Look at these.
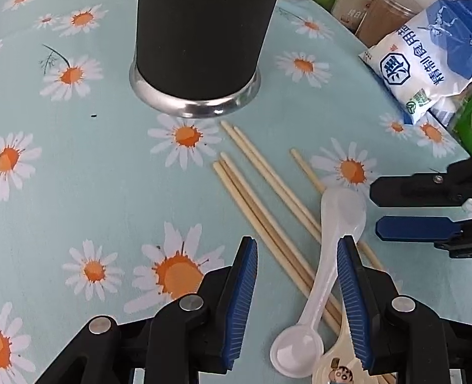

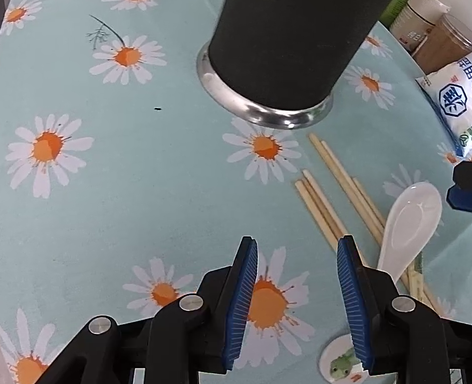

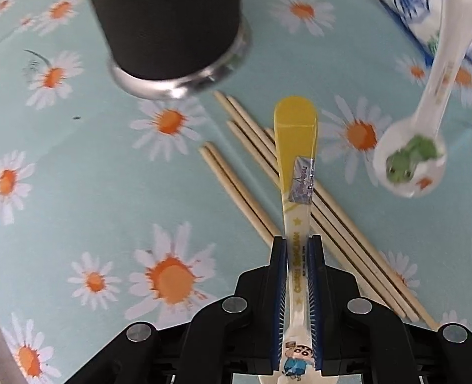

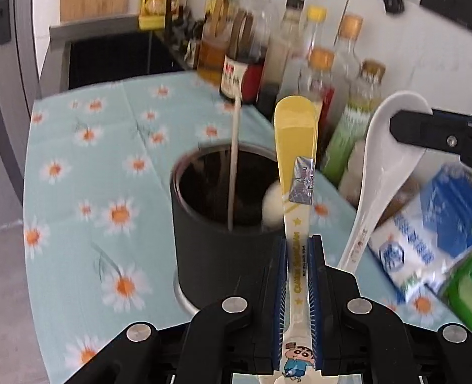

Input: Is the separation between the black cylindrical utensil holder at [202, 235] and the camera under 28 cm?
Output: yes
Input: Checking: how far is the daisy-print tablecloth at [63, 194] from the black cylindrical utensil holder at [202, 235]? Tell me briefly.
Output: I'd say 31.2 cm.
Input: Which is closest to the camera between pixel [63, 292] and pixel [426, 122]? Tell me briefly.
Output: I'd say pixel [426, 122].
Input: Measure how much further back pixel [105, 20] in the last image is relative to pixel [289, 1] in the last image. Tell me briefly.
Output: 45.0 cm behind.
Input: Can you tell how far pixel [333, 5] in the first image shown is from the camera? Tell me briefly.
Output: The depth is 35.8 cm.
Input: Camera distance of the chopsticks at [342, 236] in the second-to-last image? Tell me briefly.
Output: I'd estimate 17.7 cm.
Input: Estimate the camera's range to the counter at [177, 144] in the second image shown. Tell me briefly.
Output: Estimated at 19.5 cm.
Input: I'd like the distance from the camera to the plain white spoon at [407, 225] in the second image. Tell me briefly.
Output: 18.0 cm.
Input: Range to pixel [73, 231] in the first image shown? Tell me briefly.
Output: Roughly 17.7 cm from the viewpoint.
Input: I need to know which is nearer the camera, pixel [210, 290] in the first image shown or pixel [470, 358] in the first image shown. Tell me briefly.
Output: Pixel [470, 358] in the first image shown sits closer.
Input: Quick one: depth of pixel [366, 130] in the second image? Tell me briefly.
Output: Roughly 24.5 cm from the viewpoint.
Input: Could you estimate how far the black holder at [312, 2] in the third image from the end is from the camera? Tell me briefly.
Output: Its depth is about 14.1 cm.
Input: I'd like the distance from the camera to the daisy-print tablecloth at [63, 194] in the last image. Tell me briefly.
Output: That's 41.3 cm.
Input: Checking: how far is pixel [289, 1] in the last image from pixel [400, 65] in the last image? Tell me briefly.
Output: Estimated: 22.9 cm.
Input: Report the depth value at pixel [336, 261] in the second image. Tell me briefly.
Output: 18.2 cm or so.
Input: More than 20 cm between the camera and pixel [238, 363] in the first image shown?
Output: no
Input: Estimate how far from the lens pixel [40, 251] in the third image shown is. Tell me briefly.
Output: It's 18.4 cm away.
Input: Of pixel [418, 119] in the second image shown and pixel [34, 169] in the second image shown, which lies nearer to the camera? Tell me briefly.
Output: Pixel [34, 169] in the second image shown is the nearer one.
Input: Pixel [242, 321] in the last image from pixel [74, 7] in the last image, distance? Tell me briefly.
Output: It comes to 114.4 cm.
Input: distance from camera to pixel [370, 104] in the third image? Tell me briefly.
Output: It's 20.7 cm away.
